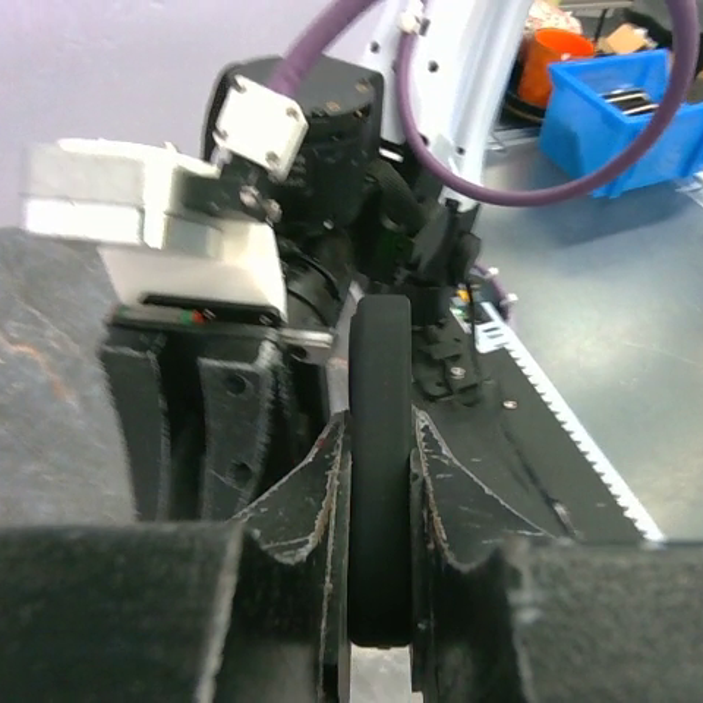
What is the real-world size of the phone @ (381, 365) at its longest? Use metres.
Approximately 0.068 metres
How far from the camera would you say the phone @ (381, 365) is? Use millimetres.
Approximately 118 millimetres
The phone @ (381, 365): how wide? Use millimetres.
Approximately 11 millimetres
